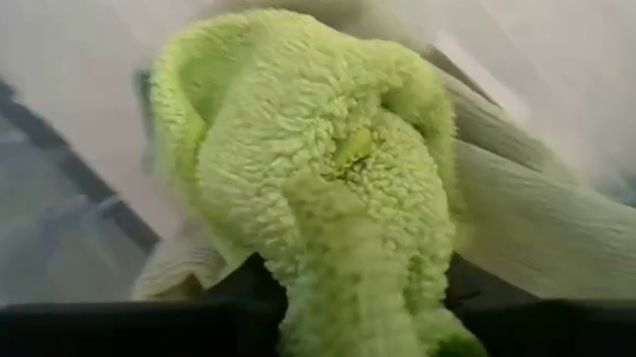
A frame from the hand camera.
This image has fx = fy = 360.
Query: What's the straight-line gap from fingertip to the fluffy green towel @ 302,110 in m? Just the number.
Result: 0.046
